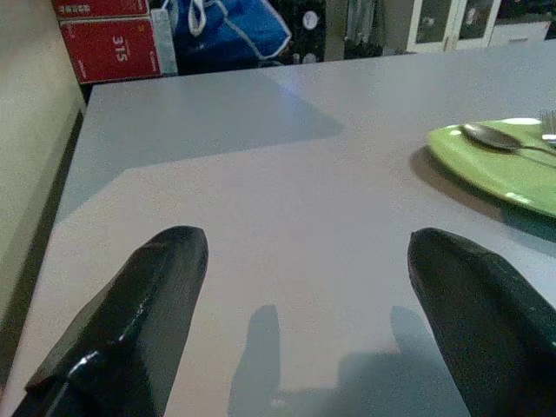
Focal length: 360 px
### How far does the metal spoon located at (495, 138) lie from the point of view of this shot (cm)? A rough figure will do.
37 cm

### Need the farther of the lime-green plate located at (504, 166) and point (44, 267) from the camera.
the lime-green plate located at (504, 166)

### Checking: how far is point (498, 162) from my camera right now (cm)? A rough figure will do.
33 cm

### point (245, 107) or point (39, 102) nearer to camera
point (39, 102)

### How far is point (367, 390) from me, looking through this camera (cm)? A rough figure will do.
16 cm

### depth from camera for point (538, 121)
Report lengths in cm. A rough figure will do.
40 cm

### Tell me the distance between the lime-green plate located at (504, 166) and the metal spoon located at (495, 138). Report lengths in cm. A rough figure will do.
6 cm

